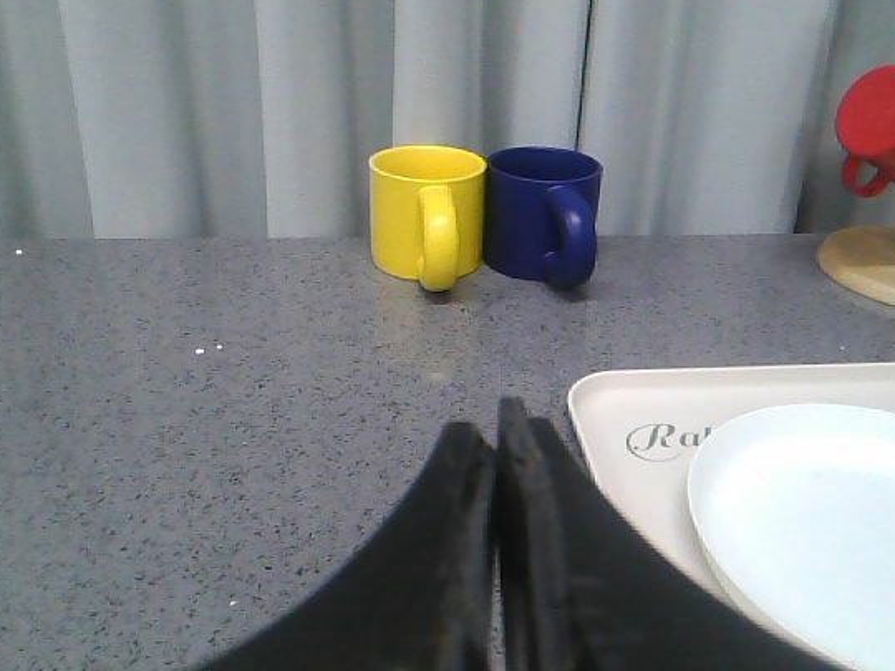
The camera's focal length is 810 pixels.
Can the hand, opened 5 cm, get around the yellow mug seen at x=428, y=216?
=> No.
Could you figure out which of the navy mug seen at x=542, y=211 and the cream tray is farther away?
=> The navy mug.
In this picture, how far from the camera is the yellow mug seen at x=428, y=216? Roughly is fine.
=> 56 cm.
Find the distance between the grey counter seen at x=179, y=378 and the camera. Roughly is fine.
=> 48 cm.
How far back from the lens is the pale curtain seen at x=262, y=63? Roughly is fine.
=> 62 cm.
